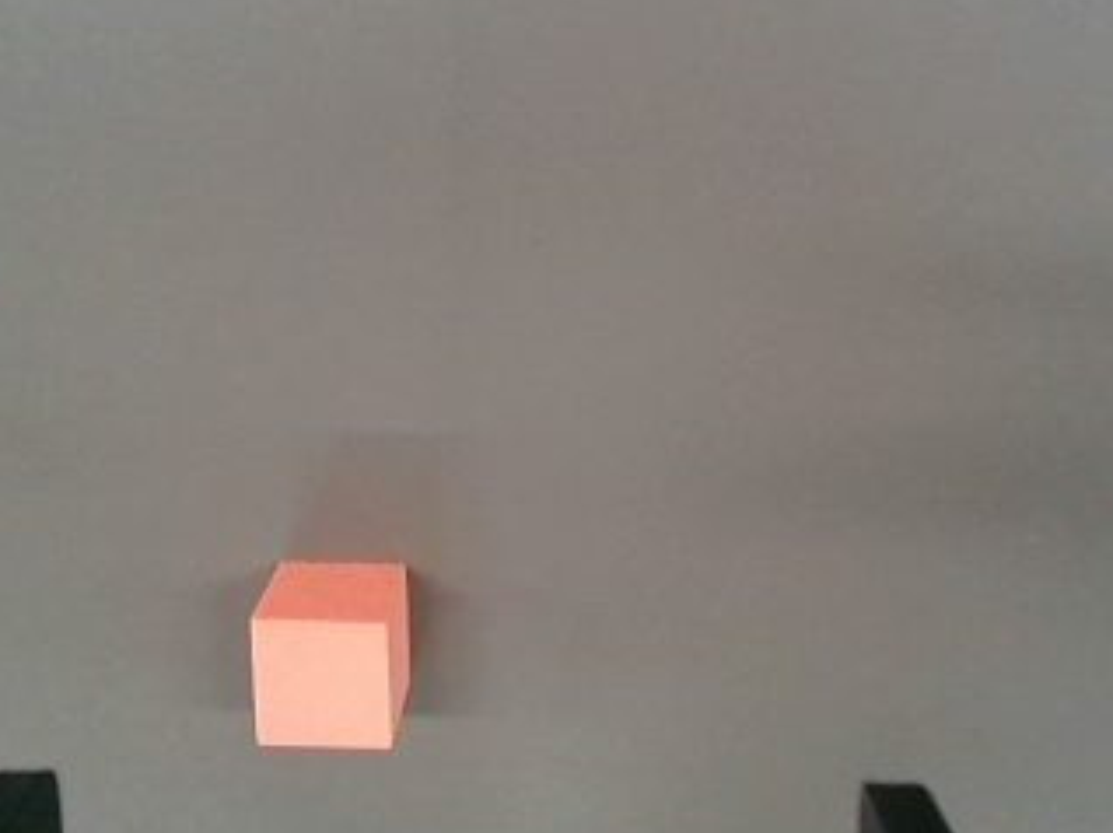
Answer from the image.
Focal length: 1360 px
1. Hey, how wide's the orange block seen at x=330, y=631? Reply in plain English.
The real-world width of the orange block seen at x=330, y=631 is close to 67 millimetres.
